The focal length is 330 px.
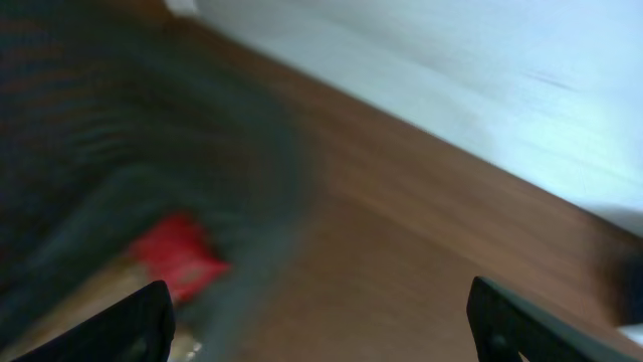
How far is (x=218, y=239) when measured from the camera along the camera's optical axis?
426 mm

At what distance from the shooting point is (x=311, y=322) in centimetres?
40.6

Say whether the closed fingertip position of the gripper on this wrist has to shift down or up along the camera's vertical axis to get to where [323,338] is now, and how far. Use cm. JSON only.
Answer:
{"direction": "down", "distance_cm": 15.9}

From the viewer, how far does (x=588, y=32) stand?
28.8 cm

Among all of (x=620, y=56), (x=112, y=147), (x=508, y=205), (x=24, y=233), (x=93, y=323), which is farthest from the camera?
(x=508, y=205)

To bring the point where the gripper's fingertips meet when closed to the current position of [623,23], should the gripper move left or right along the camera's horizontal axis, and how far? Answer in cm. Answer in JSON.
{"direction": "right", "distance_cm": 25.3}

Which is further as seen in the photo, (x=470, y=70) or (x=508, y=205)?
(x=508, y=205)

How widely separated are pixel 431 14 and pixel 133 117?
1.360ft

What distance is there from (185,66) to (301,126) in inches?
8.41

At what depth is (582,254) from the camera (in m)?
0.457

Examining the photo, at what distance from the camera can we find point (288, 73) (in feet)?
1.748

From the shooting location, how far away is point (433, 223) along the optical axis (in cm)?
46.1

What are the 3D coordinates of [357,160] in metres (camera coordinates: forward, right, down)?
(0.487, 0.051, -0.032)

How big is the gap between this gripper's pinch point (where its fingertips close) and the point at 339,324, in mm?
344

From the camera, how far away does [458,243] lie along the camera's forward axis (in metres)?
0.452

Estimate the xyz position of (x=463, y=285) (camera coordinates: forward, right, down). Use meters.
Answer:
(0.434, 0.188, 0.138)

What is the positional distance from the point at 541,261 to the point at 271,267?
0.372 metres

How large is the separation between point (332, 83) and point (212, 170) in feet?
0.760

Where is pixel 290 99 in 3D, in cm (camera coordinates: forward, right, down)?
(51.7, -5.1, -13.1)

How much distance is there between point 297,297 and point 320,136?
0.233 metres

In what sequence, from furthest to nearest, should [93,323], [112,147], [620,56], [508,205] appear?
[508,205] > [112,147] > [620,56] > [93,323]

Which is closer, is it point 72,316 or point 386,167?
point 72,316

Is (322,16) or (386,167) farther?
(386,167)

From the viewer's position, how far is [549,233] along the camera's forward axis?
46.6 cm

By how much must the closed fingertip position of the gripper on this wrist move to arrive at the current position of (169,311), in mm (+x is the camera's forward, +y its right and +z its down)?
(0, -44, 4)

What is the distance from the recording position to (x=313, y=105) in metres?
0.515

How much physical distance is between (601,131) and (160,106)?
0.571m
